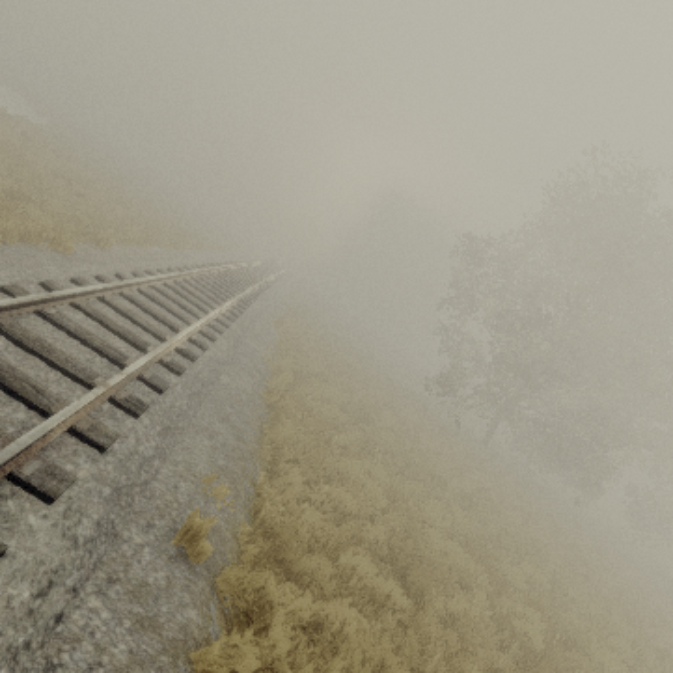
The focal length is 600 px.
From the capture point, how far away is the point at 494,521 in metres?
18.1

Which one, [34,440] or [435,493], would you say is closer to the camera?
[34,440]

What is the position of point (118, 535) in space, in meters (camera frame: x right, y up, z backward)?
(-1.80, -1.64, -5.69)

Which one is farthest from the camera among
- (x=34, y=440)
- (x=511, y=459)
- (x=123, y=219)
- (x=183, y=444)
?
(x=511, y=459)

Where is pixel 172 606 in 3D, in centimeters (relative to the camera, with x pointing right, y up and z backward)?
(-125, -211, -534)

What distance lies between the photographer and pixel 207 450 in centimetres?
862

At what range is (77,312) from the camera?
9730mm

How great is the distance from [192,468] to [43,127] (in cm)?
3395

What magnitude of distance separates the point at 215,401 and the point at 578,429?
22.8 m

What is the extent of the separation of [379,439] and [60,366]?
11.3 meters

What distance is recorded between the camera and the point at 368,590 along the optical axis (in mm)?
8489

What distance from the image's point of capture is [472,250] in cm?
3127

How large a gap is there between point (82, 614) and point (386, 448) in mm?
12835

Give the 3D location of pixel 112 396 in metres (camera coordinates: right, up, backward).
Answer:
(-2.55, -0.63, -7.62)

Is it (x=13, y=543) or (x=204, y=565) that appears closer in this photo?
(x=13, y=543)

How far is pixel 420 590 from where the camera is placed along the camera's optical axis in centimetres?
903

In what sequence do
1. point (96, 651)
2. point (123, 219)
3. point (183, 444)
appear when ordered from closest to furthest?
point (96, 651)
point (183, 444)
point (123, 219)

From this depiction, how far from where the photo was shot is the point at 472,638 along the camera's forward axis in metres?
8.93

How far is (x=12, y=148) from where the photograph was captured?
21252 mm

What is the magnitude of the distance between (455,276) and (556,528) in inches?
542

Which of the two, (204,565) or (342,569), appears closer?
(204,565)
